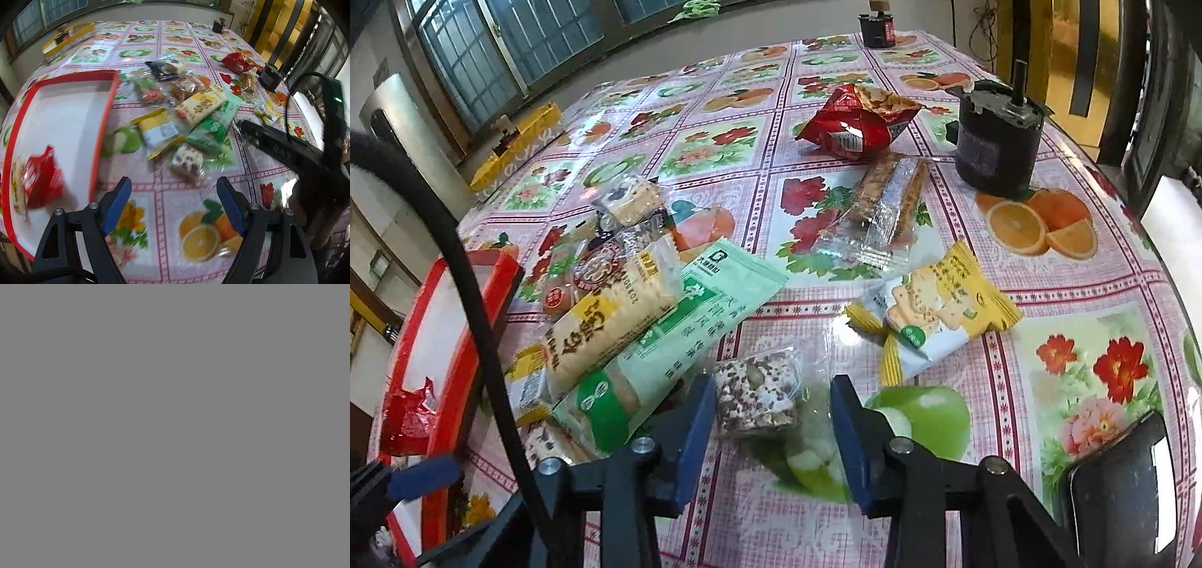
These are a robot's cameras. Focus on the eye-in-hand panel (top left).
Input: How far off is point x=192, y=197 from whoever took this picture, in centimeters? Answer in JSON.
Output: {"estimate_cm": 14.0}
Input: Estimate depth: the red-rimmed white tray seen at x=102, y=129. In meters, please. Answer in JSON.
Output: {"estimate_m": 0.122}
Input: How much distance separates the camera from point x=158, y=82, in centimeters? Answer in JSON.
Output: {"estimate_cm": 19.8}
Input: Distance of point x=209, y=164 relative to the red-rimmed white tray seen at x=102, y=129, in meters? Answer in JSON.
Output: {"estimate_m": 0.128}
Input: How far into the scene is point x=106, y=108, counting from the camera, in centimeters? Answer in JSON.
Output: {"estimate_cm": 13.0}
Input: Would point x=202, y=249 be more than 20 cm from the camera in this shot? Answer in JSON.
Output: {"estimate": false}
